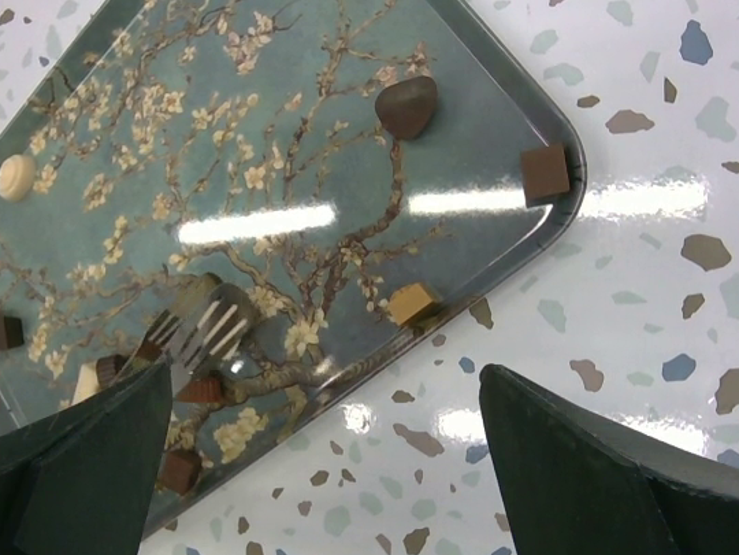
Would the brown square be left of centre in a horizontally flipped copy of this image? Answer: yes
In the camera's view, which way would the dark heart need to slide to line up with the brown square: left or right? Answer: right
